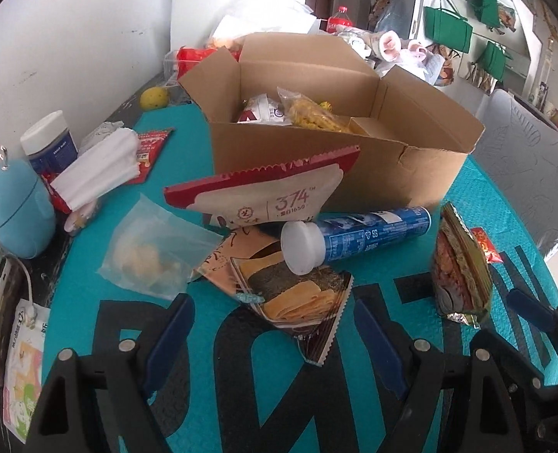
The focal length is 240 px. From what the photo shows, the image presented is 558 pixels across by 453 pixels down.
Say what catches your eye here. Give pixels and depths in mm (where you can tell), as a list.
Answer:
- flat packet (22, 364)
- clear bag (149, 252)
- blue egg-shaped gadget (19, 210)
- white-capped jar (48, 141)
- brown wafer packet (296, 295): 139 mm
- cereal bag (462, 271): 117 mm

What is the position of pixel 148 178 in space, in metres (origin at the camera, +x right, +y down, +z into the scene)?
(-0.146, -0.055, 0.234)

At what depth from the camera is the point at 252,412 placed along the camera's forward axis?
108 mm

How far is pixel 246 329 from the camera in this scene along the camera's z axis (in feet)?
0.470

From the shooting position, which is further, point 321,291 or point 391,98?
point 391,98

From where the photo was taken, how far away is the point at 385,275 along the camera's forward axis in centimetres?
17.6

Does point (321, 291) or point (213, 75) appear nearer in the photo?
point (321, 291)

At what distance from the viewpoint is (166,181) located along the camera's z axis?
0.233 m

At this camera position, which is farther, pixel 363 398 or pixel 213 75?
pixel 213 75

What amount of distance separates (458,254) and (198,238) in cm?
17.7

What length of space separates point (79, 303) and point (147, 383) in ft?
0.486

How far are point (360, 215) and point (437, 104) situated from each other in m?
0.197

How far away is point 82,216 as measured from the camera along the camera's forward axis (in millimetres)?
176

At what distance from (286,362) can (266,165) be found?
13.5 cm

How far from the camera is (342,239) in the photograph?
13.9 centimetres

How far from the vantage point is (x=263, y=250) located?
15.8cm

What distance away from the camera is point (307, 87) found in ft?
1.070

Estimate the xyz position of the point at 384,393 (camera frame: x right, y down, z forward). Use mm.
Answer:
(71, 109, 115)
